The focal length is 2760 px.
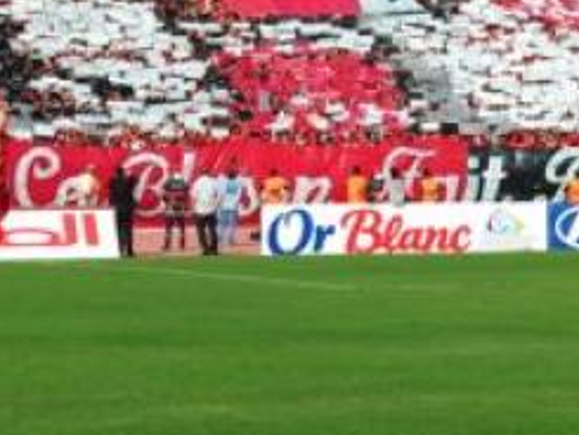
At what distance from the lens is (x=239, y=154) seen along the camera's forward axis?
64.5m

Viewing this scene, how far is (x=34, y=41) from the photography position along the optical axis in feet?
238

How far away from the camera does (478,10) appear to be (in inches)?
3070

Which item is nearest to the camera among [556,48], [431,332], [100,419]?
[100,419]

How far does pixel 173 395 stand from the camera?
69.1 feet

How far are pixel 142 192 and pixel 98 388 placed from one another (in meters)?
41.3

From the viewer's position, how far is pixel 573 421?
735 inches

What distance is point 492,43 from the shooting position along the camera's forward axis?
76.3 m

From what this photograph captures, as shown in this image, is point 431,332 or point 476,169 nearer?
point 431,332

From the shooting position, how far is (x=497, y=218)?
54751 mm

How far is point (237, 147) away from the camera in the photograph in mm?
64492

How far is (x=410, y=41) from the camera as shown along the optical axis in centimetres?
7606

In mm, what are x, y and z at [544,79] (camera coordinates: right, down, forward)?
(6935, -3757, 74987)

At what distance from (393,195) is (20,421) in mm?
44300

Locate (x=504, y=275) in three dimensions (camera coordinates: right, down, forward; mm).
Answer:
(3324, 895, 42644)

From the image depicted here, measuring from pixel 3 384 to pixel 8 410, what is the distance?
7.89 ft

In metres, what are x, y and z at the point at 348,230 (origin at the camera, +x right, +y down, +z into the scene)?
(1.15, 0.25, 53.68)

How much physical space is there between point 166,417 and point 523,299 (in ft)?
53.8

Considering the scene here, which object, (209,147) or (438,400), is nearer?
(438,400)

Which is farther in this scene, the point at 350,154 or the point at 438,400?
the point at 350,154

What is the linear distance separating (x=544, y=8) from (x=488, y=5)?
5.38 feet

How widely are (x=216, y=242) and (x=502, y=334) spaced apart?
26.8 m

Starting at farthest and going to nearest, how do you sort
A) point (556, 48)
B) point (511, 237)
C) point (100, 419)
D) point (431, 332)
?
point (556, 48)
point (511, 237)
point (431, 332)
point (100, 419)
